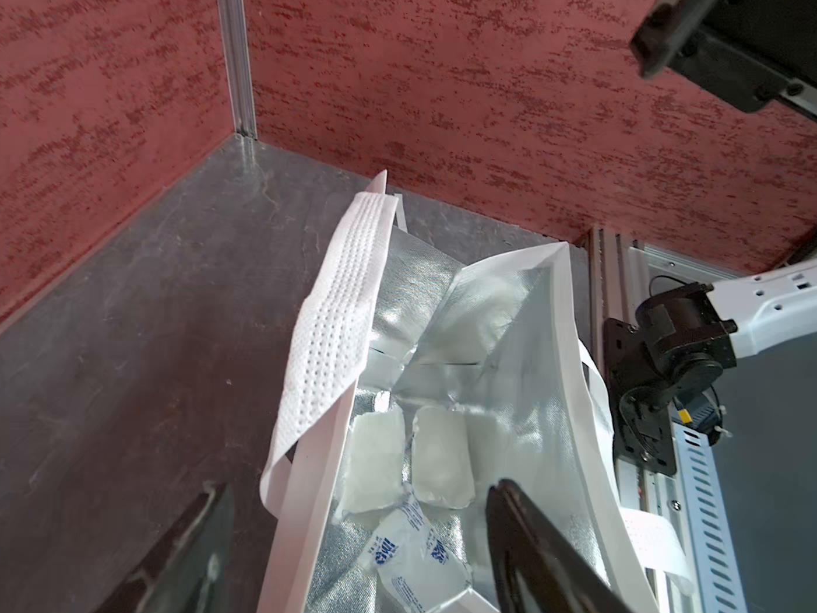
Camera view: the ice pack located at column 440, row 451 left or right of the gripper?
Going by the photo, right.
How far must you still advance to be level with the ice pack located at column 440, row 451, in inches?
Still 8.8 inches.
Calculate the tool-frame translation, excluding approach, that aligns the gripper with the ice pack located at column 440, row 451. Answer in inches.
It's 3.3 inches to the right and 9.6 inches down in the gripper's frame.
